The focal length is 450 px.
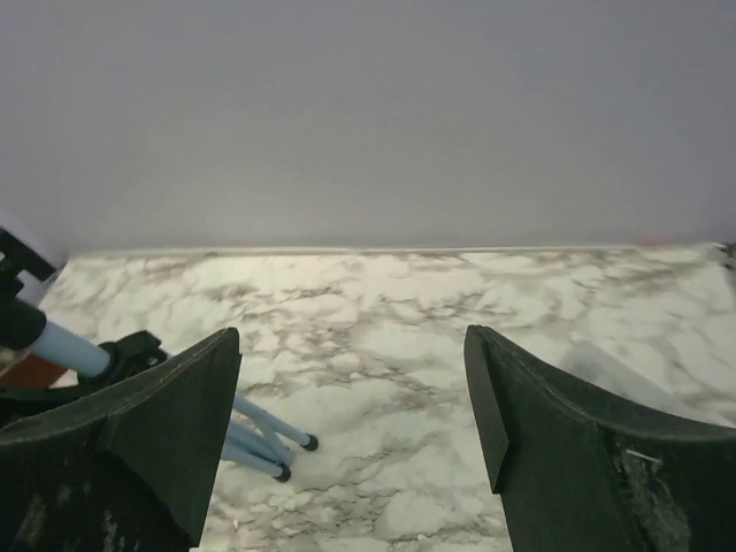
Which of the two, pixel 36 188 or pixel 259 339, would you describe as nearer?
pixel 259 339

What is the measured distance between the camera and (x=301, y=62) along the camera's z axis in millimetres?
512

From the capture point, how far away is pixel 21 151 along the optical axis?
0.698m

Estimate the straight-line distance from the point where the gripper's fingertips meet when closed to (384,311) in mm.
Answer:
516

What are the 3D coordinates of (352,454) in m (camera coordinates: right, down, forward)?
(-0.023, 0.214, 0.547)

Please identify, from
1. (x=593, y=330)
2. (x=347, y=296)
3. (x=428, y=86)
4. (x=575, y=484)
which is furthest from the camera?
(x=347, y=296)

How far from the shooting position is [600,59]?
0.455 metres

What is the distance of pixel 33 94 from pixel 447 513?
2.465 feet

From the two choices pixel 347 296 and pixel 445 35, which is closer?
pixel 445 35

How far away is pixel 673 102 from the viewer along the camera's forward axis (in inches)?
18.89

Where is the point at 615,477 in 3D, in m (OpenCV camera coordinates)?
(0.033, 0.026, 0.059)

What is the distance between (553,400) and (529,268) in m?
0.608

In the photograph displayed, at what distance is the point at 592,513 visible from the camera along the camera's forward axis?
0.217 ft

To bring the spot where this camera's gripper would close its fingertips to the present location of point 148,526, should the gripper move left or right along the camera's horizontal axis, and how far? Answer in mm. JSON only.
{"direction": "left", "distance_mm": 38}

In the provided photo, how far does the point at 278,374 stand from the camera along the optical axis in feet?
2.084

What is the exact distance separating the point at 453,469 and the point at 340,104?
17.80 inches

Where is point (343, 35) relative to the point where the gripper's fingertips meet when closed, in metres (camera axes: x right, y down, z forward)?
(-0.024, -0.281, 0.329)

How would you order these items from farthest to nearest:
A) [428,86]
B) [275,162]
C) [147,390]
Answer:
[275,162] > [428,86] > [147,390]

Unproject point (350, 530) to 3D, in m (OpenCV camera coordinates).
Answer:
(-0.024, 0.279, 0.497)

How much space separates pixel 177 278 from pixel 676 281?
0.775 m

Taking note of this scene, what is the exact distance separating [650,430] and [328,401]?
55.8 cm

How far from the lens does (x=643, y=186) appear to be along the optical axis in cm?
57.2

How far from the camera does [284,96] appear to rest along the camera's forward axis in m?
0.552

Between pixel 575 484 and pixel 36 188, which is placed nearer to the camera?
pixel 575 484

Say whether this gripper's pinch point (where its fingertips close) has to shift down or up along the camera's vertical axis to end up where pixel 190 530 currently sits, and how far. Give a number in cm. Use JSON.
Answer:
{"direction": "down", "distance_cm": 4.0}

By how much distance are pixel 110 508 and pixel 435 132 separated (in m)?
0.544

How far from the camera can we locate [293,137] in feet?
1.967
